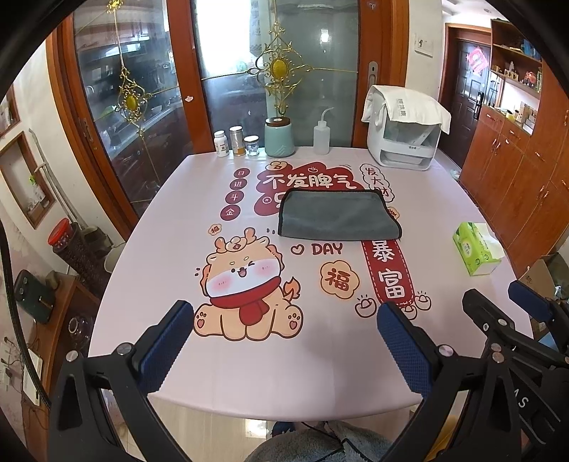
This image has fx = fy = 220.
the squeeze bottle located at (321, 137)–the grey towel located at (338, 215) distance - 37 centimeters
the teal canister located at (279, 139) distance from viewpoint - 72 centimeters
the white appliance located at (405, 142) behind the grey towel located at (338, 215) (depth) - 9 centimeters
